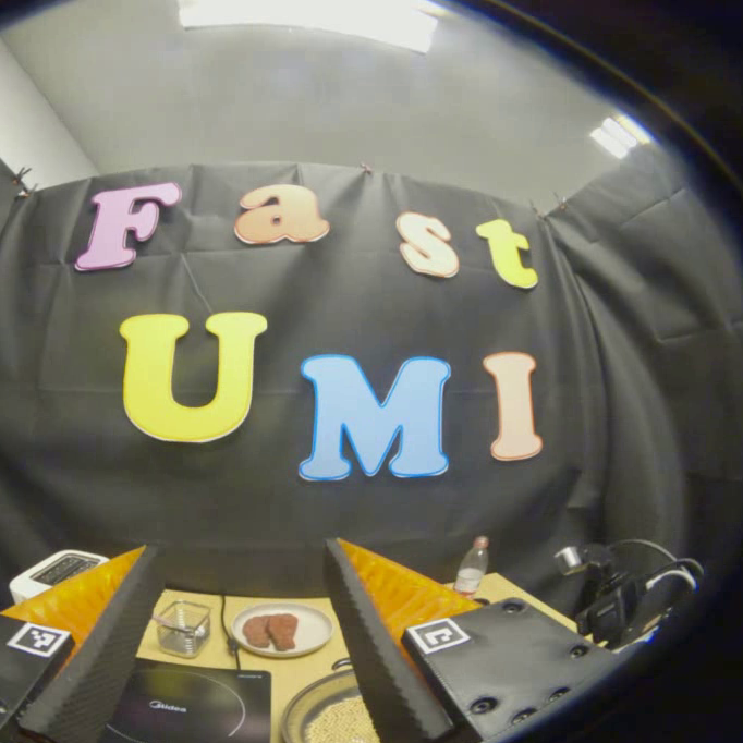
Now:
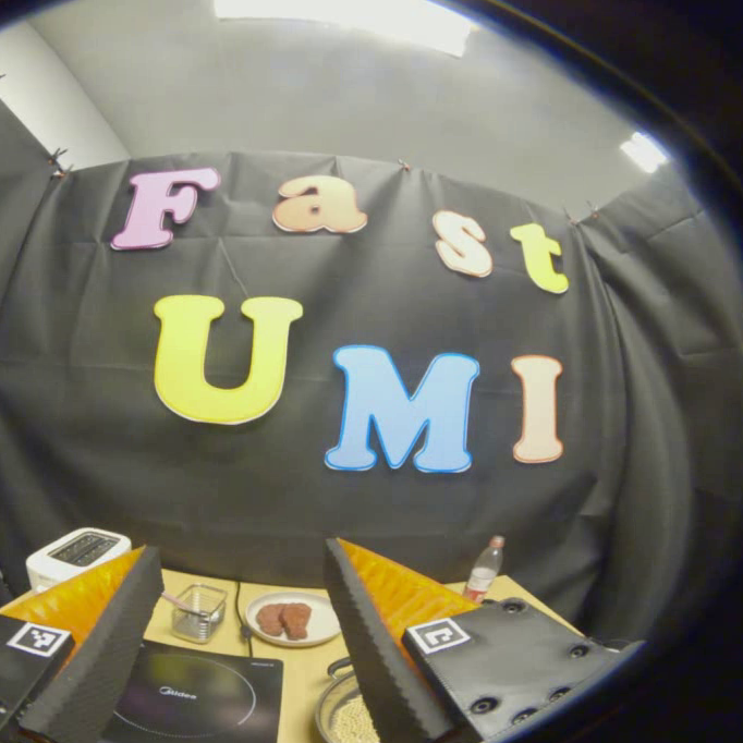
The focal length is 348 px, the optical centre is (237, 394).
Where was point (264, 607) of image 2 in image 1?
[249, 620]
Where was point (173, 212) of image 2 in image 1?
[136, 230]
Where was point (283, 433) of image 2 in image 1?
[256, 447]
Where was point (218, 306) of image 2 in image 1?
[182, 324]
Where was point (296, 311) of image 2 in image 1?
[261, 324]
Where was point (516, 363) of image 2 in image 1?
[488, 361]
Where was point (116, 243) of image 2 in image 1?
[79, 264]
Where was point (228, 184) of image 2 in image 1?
[189, 198]
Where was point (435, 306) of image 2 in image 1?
[402, 310]
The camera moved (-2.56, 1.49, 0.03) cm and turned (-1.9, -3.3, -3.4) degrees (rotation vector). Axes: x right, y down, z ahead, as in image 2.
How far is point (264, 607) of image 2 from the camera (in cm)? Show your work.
In image 1: (249, 620)
Lens distortion: too large to triangulate
Depth by eye ≈ 61.8 cm
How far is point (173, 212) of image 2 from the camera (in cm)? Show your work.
In image 1: (136, 230)
Lens distortion: too large to triangulate
Depth by eye ≈ 85.9 cm
